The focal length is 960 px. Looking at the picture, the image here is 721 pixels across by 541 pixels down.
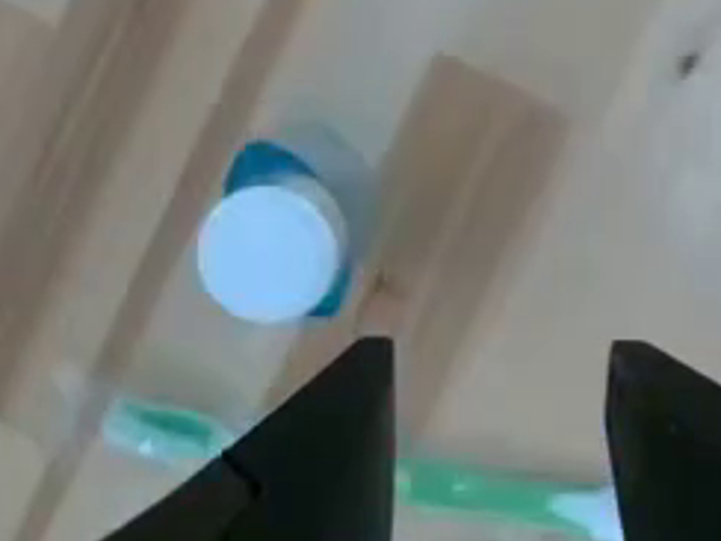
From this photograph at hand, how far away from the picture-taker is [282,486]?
0.233 feet

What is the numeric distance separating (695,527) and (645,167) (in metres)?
0.166

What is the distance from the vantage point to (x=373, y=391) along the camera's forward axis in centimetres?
9.0

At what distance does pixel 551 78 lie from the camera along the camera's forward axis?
0.230m

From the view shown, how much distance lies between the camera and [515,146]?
0.235 meters

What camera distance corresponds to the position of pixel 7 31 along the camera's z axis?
0.787 ft

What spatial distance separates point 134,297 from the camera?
0.823ft

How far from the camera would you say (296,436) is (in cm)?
8.0

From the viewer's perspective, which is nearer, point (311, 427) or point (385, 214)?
point (311, 427)

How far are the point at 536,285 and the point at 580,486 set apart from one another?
54 mm

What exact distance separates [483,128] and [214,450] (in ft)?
0.352

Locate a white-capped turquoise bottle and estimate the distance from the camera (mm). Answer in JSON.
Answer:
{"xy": [270, 249], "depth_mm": 152}

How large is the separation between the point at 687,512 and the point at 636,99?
6.55 inches

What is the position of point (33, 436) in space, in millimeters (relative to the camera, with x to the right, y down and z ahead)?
(-86, 43, 261)

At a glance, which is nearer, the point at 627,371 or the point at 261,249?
the point at 627,371

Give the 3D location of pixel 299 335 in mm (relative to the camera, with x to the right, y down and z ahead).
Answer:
(-15, 16, 249)

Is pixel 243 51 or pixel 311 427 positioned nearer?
pixel 311 427

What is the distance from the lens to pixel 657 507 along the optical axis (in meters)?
0.087
